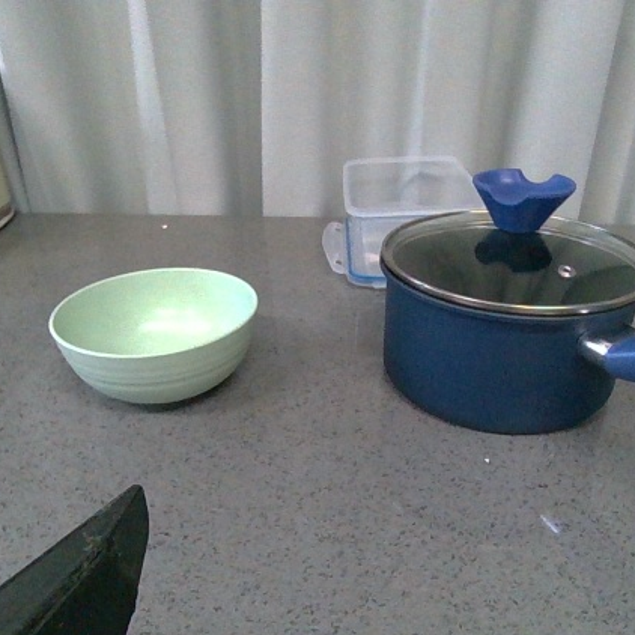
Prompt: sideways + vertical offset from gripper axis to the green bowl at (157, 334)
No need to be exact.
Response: Left by 0.14m and down by 0.13m

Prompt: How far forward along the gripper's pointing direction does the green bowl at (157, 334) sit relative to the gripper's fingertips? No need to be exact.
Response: 0.32m

